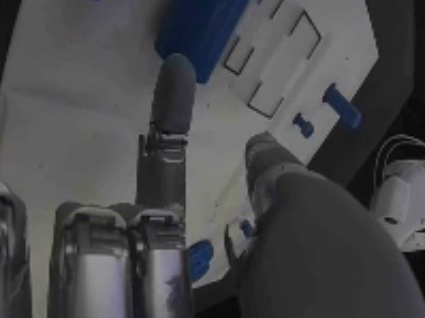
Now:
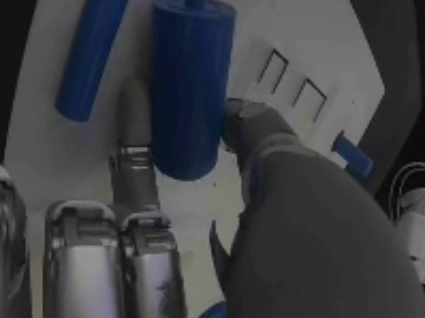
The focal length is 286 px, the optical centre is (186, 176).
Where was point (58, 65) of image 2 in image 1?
out of view
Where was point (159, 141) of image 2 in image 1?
[162, 35]
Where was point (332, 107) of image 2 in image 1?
[326, 52]
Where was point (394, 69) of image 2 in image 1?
[389, 38]
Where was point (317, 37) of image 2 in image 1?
out of view
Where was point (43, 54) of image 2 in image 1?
out of view
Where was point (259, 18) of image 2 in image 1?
out of view
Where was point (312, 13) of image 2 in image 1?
out of view
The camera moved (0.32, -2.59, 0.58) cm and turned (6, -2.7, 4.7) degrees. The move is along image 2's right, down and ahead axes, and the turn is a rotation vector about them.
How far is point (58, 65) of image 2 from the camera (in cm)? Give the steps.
In image 1: out of view, so can't triangulate
Estimated depth ~ 10.1 cm
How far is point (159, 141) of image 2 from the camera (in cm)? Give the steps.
In image 1: (162, 35)
Lens distortion: too large to triangulate
Estimated depth ~ 12.5 cm
